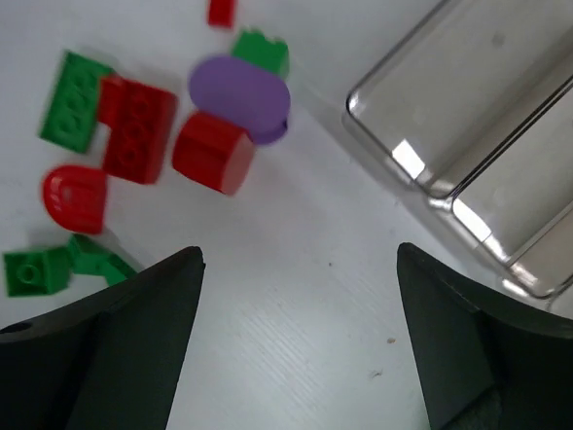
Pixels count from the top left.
What's the sideways direction that gets the gripper clear of the green brick at (70, 122)?

Right.

Does a forward translation of 8 cm carry the gripper's fingertips past the point level with the green brick at (70, 122)?

No.

